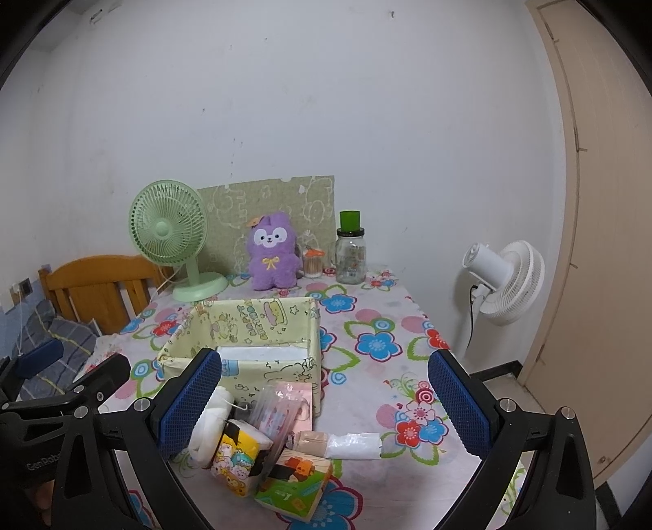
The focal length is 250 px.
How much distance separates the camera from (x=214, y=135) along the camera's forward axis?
616mm

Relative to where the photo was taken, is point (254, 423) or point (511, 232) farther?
point (511, 232)

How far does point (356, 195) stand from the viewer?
0.721 m

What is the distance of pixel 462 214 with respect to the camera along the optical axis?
2.476 feet

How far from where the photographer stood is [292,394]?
252 millimetres

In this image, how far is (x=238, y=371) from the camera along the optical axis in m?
0.250

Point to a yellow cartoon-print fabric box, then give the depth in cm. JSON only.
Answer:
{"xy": [245, 351], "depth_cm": 40.1}

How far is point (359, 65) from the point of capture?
553 mm

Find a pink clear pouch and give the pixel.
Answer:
(281, 412)

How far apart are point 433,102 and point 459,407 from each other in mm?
871

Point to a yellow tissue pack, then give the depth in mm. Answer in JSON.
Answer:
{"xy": [238, 457], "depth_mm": 184}

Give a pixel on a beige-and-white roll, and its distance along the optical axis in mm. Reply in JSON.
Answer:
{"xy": [342, 444], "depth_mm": 223}

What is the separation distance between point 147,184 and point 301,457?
0.874 meters

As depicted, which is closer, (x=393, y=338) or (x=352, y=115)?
(x=393, y=338)

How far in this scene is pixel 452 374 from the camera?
85mm

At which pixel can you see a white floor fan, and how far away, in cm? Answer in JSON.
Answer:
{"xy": [509, 281], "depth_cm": 61.3}

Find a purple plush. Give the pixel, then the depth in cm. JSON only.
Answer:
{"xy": [272, 252], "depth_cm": 64.8}

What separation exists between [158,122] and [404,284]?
3.317ft

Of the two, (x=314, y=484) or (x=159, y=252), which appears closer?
(x=314, y=484)

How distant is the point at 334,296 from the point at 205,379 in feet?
1.718

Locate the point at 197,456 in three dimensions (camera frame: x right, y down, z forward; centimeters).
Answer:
(-12.2, 17.2, 17.6)

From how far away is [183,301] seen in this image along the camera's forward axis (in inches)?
24.20

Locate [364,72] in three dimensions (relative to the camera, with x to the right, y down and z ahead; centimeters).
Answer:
(12.5, -62.9, 56.6)
